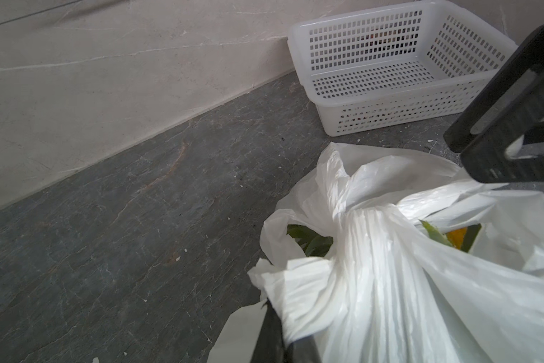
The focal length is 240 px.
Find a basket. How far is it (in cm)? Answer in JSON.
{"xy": [400, 63], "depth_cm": 56.1}
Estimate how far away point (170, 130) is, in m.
0.506
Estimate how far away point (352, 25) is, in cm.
51.6
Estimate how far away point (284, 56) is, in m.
0.589
